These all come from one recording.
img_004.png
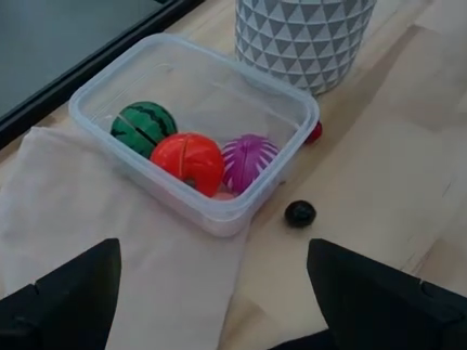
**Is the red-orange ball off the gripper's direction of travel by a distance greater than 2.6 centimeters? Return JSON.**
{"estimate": false}

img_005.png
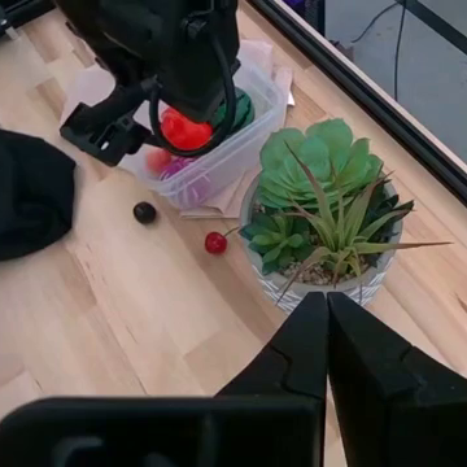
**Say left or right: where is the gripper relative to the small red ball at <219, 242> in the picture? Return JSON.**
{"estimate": "right"}

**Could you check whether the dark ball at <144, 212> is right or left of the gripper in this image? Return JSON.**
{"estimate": "left"}

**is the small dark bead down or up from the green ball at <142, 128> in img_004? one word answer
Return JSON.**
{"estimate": "down"}

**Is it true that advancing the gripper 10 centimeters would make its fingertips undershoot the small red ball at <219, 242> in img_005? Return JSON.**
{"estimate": true}

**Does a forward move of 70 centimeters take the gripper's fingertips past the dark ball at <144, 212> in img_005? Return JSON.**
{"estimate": true}

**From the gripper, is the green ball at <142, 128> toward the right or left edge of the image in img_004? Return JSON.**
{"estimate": "left"}

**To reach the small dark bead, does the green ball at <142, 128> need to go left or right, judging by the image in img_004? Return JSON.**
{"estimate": "right"}

